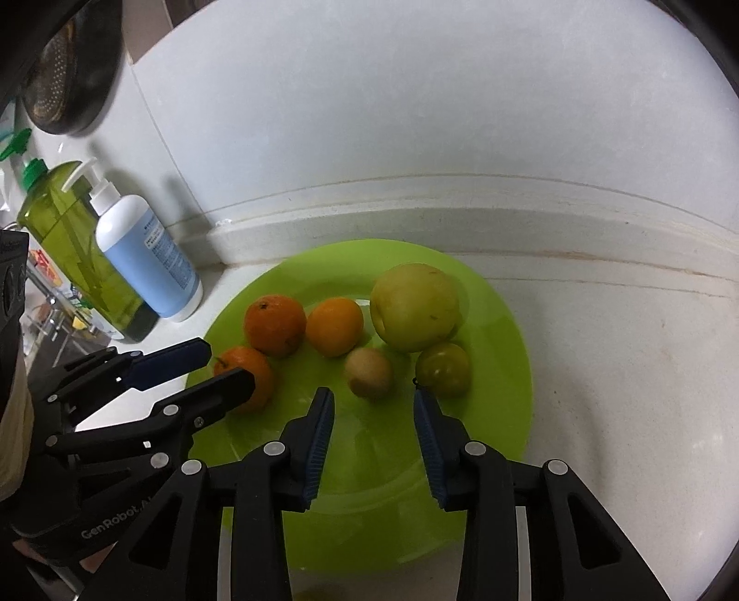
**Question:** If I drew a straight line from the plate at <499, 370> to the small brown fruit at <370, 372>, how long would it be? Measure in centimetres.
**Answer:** 7 centimetres.

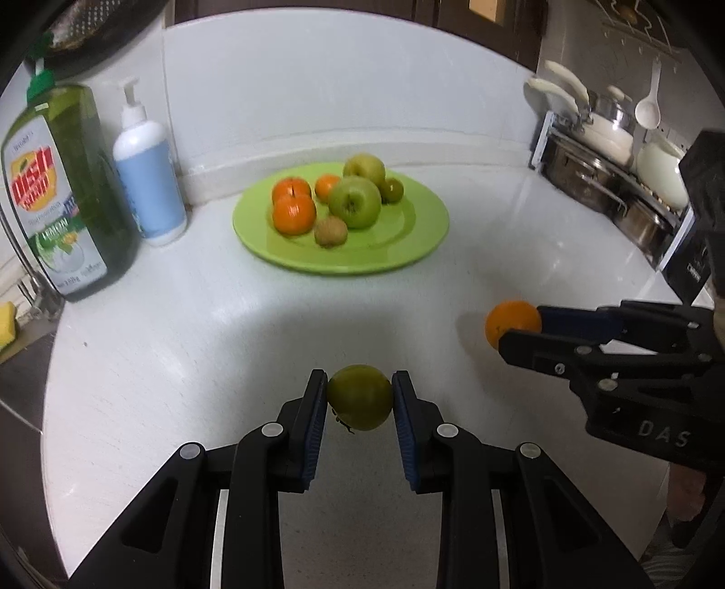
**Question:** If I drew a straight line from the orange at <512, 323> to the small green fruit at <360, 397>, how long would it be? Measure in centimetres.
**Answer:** 9 centimetres.

